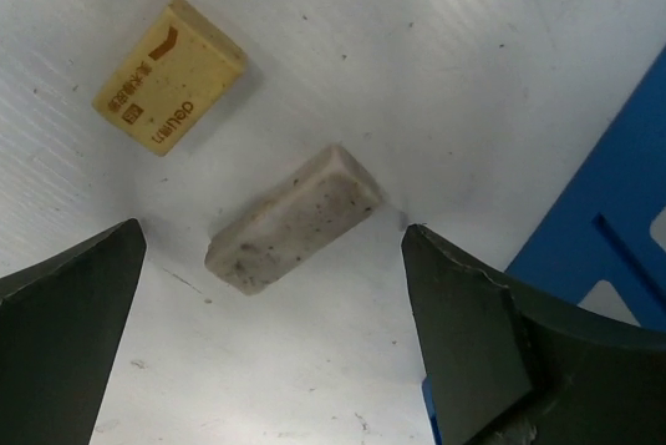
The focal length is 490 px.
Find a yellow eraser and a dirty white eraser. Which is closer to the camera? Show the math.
Yellow eraser: at (183, 65), depth ~ 11.0 cm
Dirty white eraser: at (333, 193), depth ~ 13.4 cm
Compare the depths: 11.0 < 13.4
Answer: yellow eraser
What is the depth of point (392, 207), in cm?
15.0
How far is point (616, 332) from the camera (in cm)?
6.8
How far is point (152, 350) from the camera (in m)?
0.189
